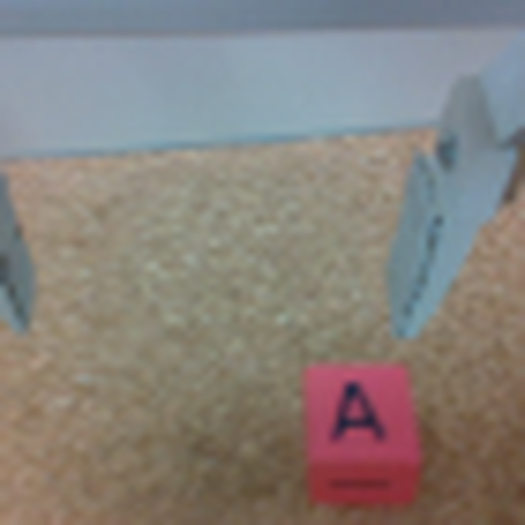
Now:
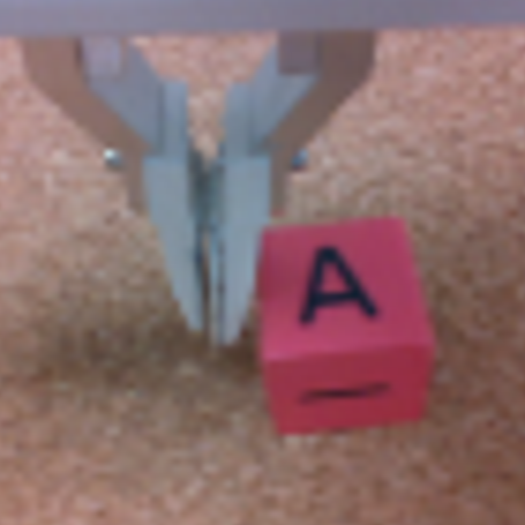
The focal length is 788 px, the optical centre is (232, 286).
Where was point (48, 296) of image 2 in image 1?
[148, 380]
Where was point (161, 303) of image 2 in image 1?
[231, 395]
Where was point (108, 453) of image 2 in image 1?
[193, 504]
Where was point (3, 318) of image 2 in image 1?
[116, 394]
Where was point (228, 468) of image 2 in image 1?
[277, 524]
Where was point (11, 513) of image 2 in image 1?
out of view
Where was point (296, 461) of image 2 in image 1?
[324, 523]
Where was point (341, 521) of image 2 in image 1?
out of view
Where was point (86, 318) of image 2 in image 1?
[176, 400]
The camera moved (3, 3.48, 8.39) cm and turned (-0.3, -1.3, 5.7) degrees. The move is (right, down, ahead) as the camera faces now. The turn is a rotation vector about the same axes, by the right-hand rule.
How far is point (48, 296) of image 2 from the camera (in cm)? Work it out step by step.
In image 1: (148, 380)
Lens distortion: small
Corrected for the turn = (148, 380) rotated by (0.3, 1.3, -5.7) degrees = (176, 383)
Shift in x = 176 - 48 = 128 px
Pixels from centre = 176 - 232 = -56 px
Depth = (focal length * move right - pixels from centre * move ahead) / shift = (788 * 3 - (-56) * 8.39) / 128 = (2364 - (-469.84)) / 128 = 2833.84 / 128 = 22.1 cm
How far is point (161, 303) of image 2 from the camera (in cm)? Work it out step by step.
In image 1: (231, 395)
Lens distortion: small
Corrected for the turn = (231, 395) rotated by (0.3, 1.3, -5.7) degrees = (259, 390)
Shift in x = 259 - 161 = 98 px
Pixels from centre = 259 - 232 = 27 px
Depth = (focal length * move right - pixels from centre * move ahead) / shift = (788 * 3 - 27 * 8.39) / 98 = (2364 - 226.53) / 98 = 2137.47 / 98 = 21.8 cm
